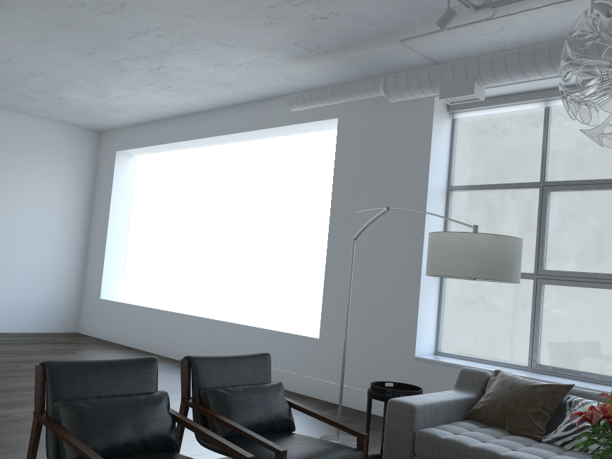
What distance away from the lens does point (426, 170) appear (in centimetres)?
564

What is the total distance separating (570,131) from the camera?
59.6 ft

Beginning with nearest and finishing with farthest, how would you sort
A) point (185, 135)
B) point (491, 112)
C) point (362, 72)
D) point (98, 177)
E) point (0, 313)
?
point (491, 112) < point (362, 72) < point (185, 135) < point (0, 313) < point (98, 177)

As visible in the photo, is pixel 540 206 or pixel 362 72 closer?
pixel 540 206

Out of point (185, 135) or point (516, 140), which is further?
point (516, 140)

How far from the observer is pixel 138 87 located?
7296mm

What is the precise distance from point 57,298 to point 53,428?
736 cm

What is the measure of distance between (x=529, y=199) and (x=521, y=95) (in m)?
12.3

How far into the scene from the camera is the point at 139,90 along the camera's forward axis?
741cm

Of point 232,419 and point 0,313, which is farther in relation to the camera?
point 0,313

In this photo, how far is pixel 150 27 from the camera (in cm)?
539

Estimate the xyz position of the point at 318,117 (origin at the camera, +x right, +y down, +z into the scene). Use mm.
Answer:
(136, -1203, 6684)

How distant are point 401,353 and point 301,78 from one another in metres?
2.94

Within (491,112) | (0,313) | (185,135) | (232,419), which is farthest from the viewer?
(0,313)

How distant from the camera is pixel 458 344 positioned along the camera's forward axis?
15457mm

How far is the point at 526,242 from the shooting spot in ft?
55.6

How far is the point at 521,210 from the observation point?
55.5ft

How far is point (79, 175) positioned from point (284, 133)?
4.13 metres

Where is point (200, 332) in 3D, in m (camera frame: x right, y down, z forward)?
(-1.30, 1.27, 7.69)

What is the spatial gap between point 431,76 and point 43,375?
348cm

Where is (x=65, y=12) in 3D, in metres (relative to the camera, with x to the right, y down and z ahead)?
(-2.01, -1.81, 5.23)

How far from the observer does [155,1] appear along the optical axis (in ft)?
15.9

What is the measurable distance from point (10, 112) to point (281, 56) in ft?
17.2
